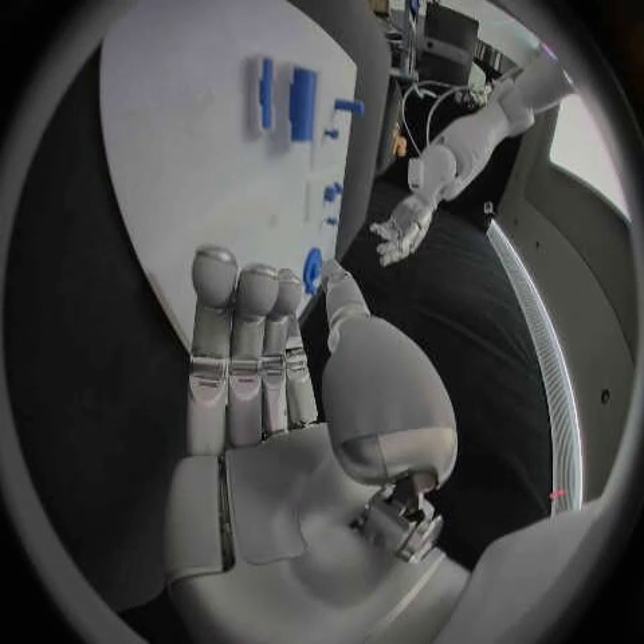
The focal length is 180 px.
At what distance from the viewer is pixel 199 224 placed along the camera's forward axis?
113 mm

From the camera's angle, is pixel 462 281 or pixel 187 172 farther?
pixel 462 281

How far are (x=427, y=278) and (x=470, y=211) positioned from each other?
2197 mm

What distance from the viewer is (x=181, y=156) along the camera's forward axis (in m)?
0.078

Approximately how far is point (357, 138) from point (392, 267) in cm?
112.1

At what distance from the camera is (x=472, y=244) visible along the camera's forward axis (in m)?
1.773

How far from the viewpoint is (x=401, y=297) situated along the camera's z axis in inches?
46.03

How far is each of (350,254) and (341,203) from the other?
3.368 feet

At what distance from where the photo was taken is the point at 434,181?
30.4 cm

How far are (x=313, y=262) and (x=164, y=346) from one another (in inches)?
10.12

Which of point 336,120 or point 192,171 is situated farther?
point 336,120

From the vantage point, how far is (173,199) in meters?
0.087

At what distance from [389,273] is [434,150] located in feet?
3.477

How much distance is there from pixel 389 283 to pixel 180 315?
129.9 cm

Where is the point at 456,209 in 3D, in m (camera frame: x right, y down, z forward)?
(2.350, -1.491, 2.282)

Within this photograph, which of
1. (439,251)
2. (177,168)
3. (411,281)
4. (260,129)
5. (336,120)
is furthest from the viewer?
(439,251)

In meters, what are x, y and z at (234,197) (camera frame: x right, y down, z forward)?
(-0.070, -0.084, 0.132)

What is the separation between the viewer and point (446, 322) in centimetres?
105.6

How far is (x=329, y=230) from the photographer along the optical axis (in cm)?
37.2

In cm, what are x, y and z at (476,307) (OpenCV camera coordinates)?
(132.3, -8.6, 114.8)

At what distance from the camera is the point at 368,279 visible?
1250mm

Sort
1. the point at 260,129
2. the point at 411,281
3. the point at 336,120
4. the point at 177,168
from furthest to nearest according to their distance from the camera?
1. the point at 411,281
2. the point at 336,120
3. the point at 260,129
4. the point at 177,168

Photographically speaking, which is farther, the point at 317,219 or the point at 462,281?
the point at 462,281
